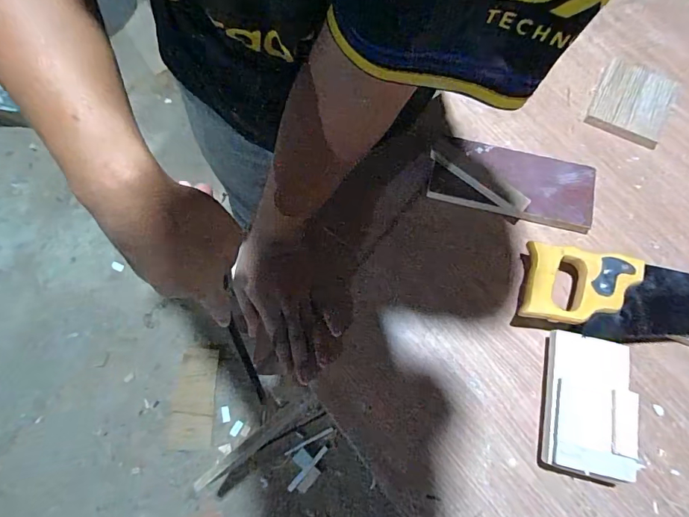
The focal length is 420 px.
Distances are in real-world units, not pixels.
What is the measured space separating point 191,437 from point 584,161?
1.120 meters

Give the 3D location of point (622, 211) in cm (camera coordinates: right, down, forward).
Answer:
(36.8, -6.3, 55.5)

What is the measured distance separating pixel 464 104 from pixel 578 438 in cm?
44.8

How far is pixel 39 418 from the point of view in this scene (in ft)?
3.746

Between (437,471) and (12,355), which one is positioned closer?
(437,471)

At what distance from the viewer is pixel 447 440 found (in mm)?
469

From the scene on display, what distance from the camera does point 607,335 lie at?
0.469 m

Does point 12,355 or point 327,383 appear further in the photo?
point 12,355

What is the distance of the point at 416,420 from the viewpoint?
1.565 feet

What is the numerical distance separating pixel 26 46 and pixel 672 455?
2.201 ft

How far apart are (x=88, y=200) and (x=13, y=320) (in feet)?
4.313

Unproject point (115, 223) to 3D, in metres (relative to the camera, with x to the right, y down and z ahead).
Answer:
(-0.138, -0.021, 0.252)

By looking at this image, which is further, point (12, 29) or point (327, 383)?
point (327, 383)

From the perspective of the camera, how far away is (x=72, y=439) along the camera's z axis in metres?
1.131

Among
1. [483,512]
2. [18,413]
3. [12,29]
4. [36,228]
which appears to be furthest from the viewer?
[36,228]

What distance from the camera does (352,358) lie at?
499mm

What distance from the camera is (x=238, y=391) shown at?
3.845ft

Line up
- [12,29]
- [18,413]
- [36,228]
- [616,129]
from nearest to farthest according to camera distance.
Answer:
[12,29], [616,129], [18,413], [36,228]

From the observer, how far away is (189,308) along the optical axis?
125.9cm

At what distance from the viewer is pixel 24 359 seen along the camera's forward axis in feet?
3.962

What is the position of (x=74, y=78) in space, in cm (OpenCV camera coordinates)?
(-15.1, -10.1, 23.5)

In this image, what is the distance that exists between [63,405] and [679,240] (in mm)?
1423

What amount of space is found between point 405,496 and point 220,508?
819 mm
